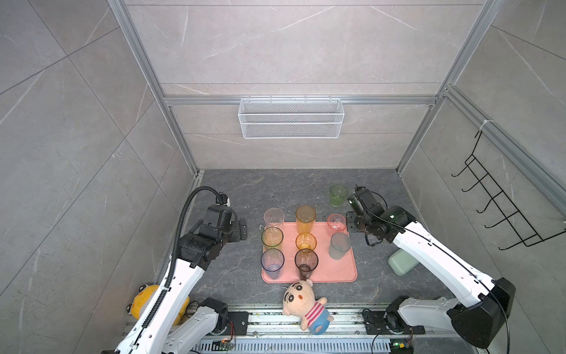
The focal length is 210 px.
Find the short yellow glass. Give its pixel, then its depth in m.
(304, 240), 0.910 m
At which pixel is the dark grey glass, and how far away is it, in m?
(305, 264), 0.866 m
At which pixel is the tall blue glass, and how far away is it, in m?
(273, 264), 0.857 m
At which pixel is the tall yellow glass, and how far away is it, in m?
(305, 221), 0.854 m
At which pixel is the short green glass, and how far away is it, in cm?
(337, 198), 101.5 cm
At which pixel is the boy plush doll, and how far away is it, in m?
(299, 295), 0.728 m
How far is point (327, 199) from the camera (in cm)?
110.1
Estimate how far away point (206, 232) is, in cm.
53.2
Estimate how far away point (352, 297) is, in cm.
80.8
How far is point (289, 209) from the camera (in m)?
1.065
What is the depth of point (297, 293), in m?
0.736
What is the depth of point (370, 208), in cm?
57.5
